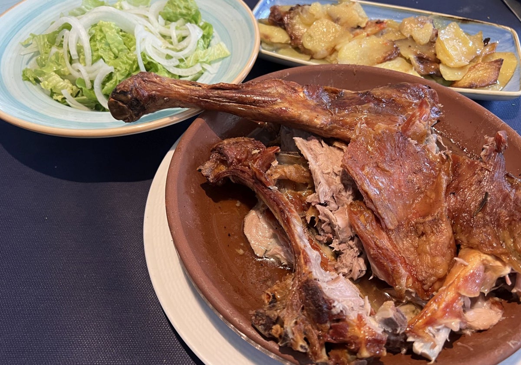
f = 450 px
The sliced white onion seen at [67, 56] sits 37.1 centimeters from the camera.
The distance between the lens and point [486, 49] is 39.9 centimeters.
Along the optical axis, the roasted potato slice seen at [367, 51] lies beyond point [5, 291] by 9.9 centimeters.
